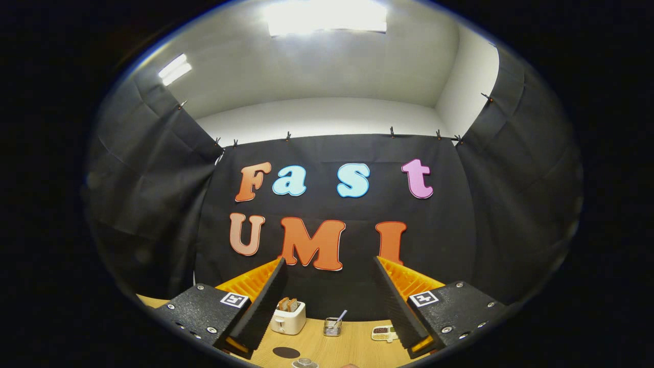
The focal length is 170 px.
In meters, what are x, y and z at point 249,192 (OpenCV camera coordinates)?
(-0.513, 0.016, 0.965)

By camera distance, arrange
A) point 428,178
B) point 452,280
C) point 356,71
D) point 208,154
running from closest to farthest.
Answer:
point 452,280
point 428,178
point 208,154
point 356,71

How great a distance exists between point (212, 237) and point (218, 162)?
28.45 inches

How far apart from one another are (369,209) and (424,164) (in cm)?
46.5

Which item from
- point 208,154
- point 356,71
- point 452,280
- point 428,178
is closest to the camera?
point 452,280

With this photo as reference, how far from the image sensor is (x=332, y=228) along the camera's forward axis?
77.0 centimetres

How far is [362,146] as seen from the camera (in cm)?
98.2

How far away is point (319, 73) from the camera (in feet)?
5.108

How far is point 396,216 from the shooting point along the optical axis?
2.478 ft

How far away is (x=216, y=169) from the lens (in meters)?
1.140

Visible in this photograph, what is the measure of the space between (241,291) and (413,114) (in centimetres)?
230.6

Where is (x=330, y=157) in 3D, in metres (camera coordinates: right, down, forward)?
(0.000, -0.229, 0.979)

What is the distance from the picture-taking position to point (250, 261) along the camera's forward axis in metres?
0.762

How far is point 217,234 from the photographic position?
86.4cm

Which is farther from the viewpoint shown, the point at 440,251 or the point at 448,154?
the point at 448,154

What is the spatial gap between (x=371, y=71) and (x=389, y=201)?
185.3 centimetres

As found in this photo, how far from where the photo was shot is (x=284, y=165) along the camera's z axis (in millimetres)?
1015

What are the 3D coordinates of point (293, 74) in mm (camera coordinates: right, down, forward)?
(-466, -1658, 1566)

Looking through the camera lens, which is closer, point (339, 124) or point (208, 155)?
point (208, 155)

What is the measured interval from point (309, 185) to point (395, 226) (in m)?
0.505

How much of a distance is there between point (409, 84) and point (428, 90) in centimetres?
31.1

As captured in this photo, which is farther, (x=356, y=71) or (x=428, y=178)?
(x=356, y=71)

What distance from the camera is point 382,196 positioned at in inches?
32.01
